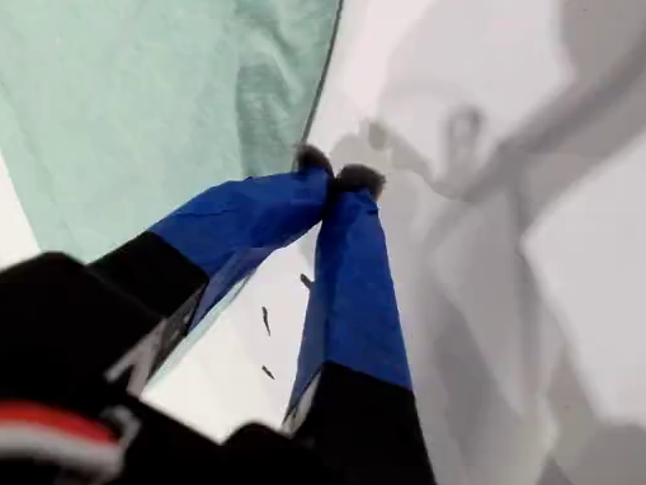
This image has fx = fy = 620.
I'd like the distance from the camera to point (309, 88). That's 0.181 meters.
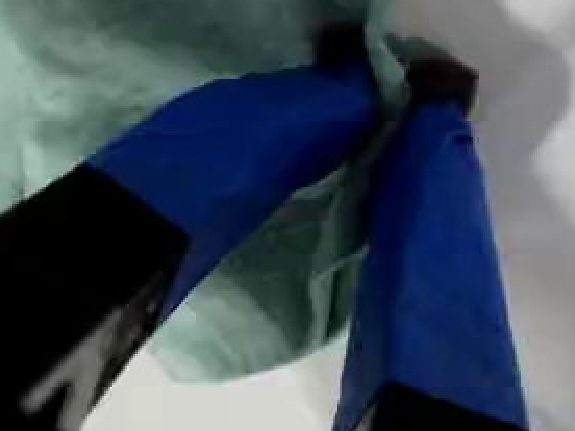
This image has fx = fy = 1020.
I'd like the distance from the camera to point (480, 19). That's 0.166 meters.
